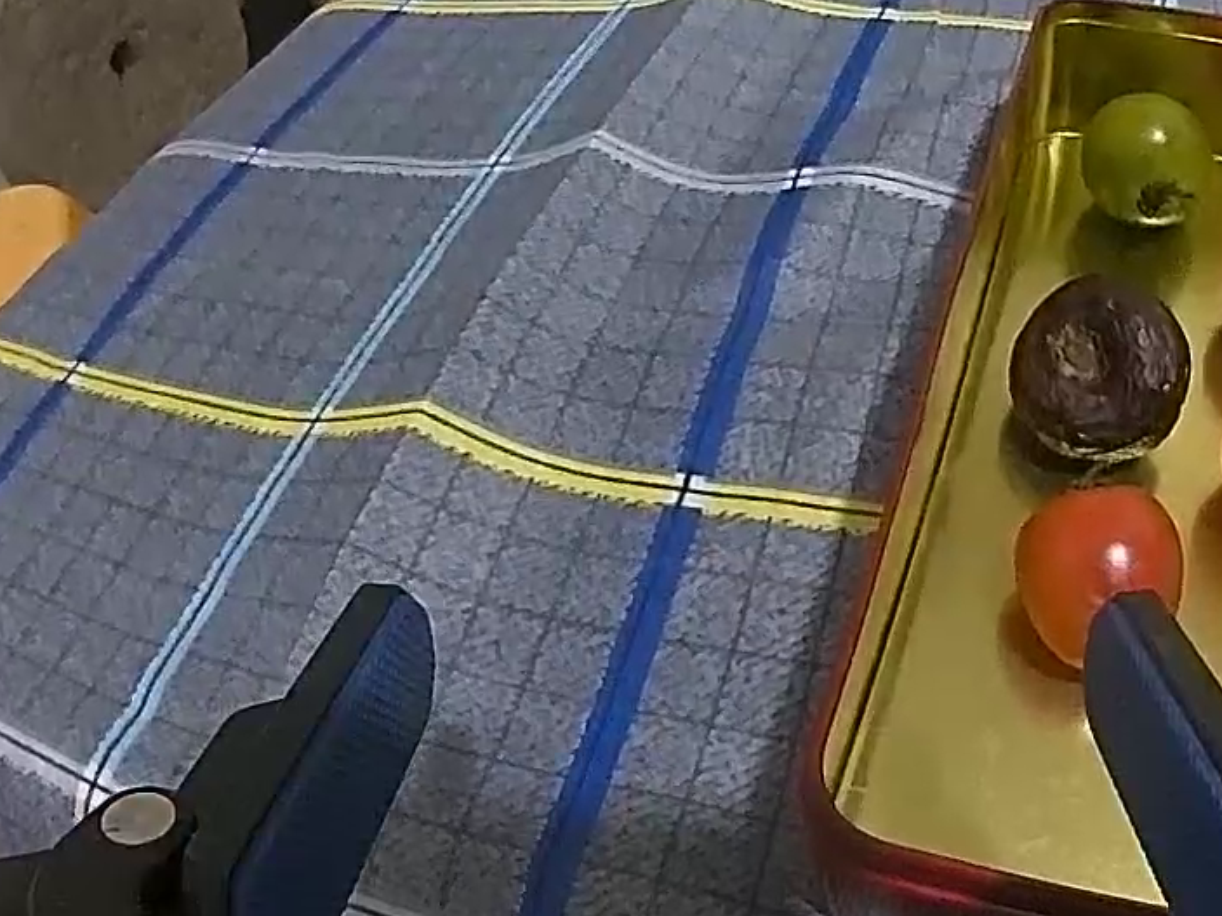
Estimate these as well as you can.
The red tomato at (x=1092, y=548) would fall on which page of a book spread, left or right, if the image is printed as-is? Answer: Right
Which image half, left or right, should the arm drop a lid in so it shares a side with the green tomato at (x=1149, y=155)? Answer: Right
Is the claim 'the green tomato at (x=1149, y=155) is not on the left side of the photo' correct? Answer: Yes
